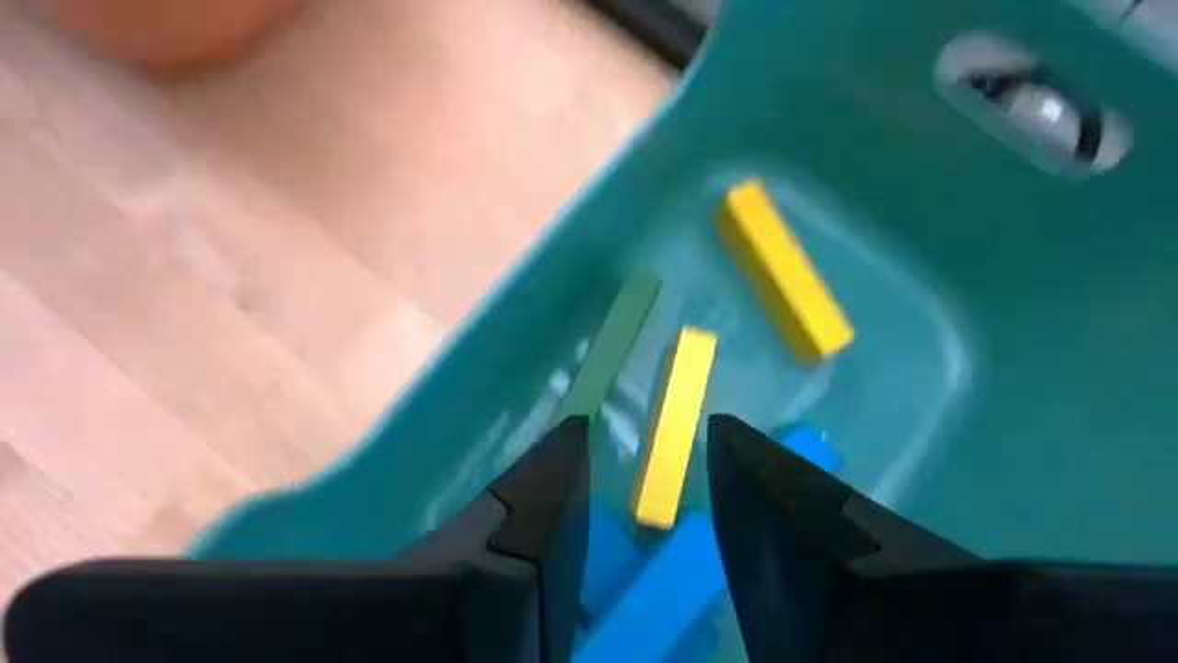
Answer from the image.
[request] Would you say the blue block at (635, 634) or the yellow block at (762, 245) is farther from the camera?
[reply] The yellow block.
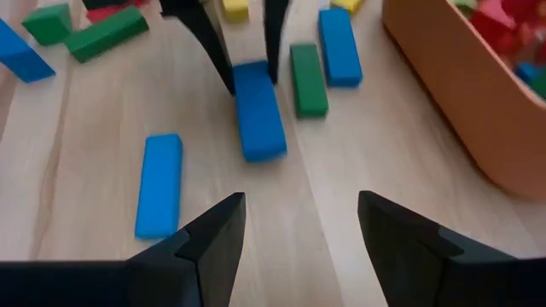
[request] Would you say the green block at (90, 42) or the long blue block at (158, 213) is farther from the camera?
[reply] The green block.
